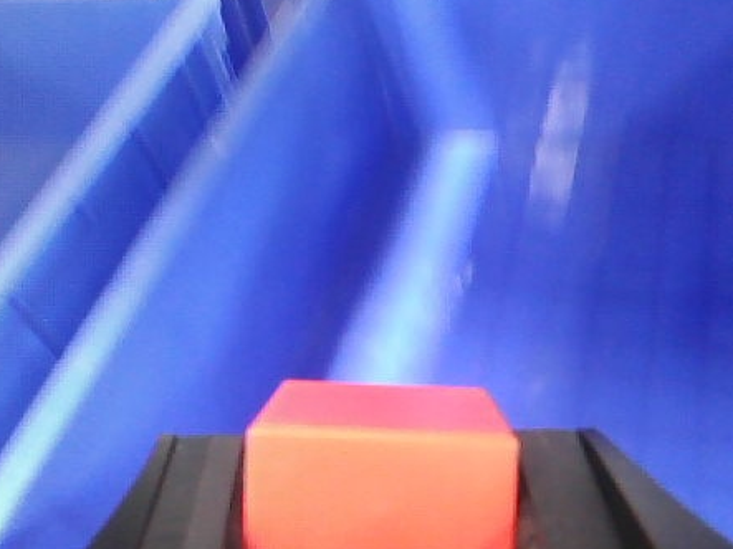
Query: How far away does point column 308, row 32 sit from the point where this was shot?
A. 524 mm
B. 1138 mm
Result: A.
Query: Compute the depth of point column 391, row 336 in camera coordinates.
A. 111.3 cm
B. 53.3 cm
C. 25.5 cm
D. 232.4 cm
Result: B.
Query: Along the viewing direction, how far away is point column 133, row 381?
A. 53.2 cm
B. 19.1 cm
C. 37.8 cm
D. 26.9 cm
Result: C.
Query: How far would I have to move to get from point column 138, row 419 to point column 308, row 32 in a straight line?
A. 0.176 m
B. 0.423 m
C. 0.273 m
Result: C.
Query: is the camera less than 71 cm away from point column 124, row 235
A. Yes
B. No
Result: A.
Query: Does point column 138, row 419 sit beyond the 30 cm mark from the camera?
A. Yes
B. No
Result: A.
